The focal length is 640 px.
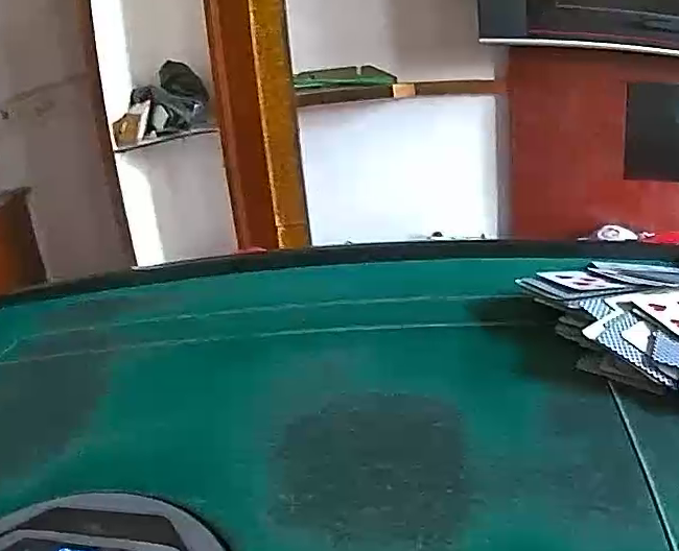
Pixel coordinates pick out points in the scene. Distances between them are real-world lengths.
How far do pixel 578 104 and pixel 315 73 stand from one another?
612mm

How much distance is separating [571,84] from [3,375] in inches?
53.51

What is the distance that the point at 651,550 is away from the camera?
21.6cm

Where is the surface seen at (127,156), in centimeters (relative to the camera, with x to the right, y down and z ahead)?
(-49.2, -30.3, 144.6)

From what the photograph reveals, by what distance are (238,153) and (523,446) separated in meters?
1.28

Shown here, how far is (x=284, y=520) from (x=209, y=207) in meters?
1.36

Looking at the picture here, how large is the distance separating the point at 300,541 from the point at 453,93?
1368mm

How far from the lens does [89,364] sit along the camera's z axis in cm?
44.5

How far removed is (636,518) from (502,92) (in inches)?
53.79

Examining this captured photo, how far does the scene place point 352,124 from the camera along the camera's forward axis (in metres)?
1.52

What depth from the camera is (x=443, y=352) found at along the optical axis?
391 mm

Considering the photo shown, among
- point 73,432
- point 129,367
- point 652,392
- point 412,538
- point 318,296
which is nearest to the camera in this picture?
point 412,538

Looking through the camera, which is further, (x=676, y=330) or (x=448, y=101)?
(x=448, y=101)

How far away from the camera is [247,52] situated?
1.41m

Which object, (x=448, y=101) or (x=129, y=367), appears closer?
(x=129, y=367)

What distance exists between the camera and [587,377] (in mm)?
345

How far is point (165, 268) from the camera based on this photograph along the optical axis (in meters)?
0.59

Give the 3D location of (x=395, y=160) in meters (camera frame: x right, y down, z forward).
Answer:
(0.127, -0.283, 1.541)

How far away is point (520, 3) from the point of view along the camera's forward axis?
126.2cm

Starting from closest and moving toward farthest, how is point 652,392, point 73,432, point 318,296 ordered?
1. point 652,392
2. point 73,432
3. point 318,296

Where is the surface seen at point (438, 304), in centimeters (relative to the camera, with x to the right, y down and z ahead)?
(7.0, 2.0, 45.8)

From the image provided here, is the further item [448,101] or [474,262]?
[448,101]

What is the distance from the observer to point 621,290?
1.315 ft
